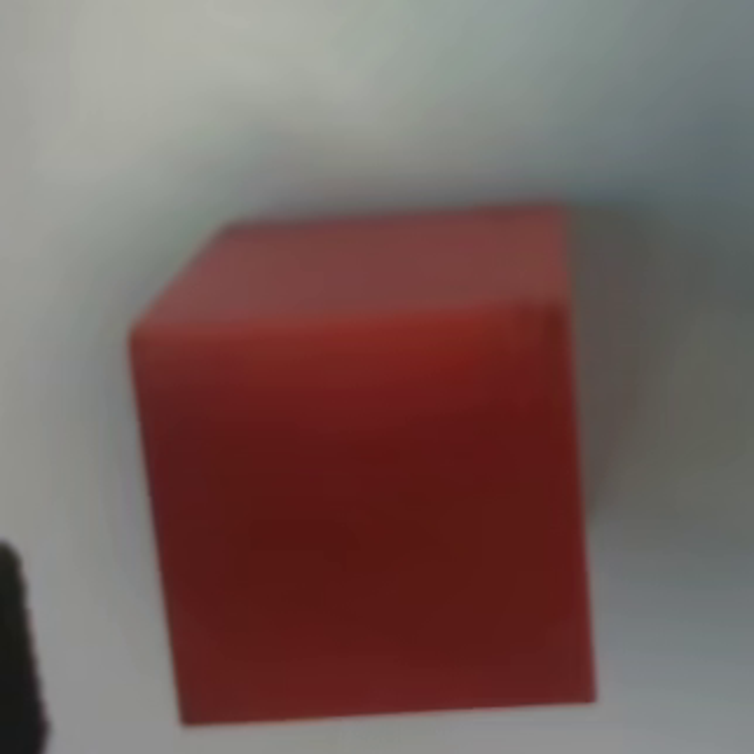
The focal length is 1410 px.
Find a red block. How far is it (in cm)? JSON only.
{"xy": [357, 380], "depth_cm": 12.8}
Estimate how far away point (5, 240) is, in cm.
16.8
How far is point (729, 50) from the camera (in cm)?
15.9
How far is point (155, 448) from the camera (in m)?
0.13
